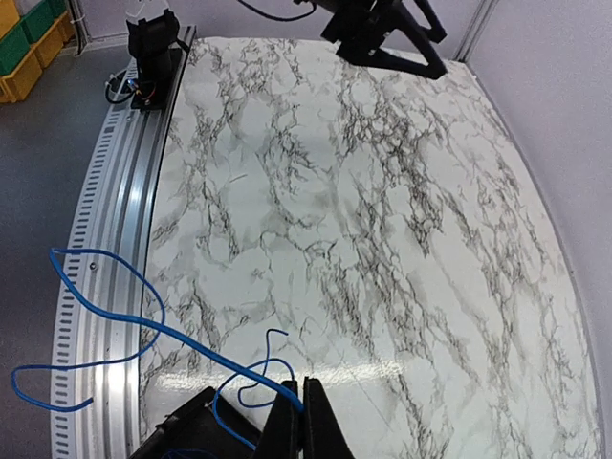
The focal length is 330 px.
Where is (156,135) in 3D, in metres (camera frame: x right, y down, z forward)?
(-0.235, -0.152, 0.500)

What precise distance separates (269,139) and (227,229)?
0.17m

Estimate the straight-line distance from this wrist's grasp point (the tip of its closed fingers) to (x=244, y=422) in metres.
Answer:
0.25

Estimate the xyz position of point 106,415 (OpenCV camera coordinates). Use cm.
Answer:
(-22.5, 22.2, 29.9)

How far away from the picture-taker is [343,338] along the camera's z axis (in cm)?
38.1

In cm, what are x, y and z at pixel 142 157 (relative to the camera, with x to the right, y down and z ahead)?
(-24.7, -11.0, 47.6)

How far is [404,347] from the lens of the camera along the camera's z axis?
0.38 meters

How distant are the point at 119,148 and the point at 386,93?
1.690 feet

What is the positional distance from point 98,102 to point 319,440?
67.3 centimetres

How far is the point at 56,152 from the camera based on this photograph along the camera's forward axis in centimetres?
46.4

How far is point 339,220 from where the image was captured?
1.504 feet

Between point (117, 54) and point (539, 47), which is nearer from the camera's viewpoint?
point (539, 47)

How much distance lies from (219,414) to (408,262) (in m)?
0.31

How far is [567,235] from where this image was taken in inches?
19.65

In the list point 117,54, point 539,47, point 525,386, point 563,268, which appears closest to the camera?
point 525,386

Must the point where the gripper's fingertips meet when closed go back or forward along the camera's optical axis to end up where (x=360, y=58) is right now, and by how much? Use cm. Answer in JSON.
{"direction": "forward", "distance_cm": 14.1}

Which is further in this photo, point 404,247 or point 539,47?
point 539,47

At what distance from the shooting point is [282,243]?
16.99 inches

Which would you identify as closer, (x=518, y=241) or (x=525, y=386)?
(x=525, y=386)

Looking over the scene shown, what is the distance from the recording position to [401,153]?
537mm

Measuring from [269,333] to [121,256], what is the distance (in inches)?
8.63

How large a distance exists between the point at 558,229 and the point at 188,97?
0.76m

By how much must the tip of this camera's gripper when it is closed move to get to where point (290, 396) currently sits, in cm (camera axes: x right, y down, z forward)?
(-0.3, -0.7, -1.4)

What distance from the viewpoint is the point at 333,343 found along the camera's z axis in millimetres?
376

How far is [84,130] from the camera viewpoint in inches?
19.37

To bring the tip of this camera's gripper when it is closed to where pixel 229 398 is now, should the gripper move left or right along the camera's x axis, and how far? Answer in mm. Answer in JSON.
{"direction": "left", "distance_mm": 79}

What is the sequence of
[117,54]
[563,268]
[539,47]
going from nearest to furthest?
1. [563,268]
2. [539,47]
3. [117,54]
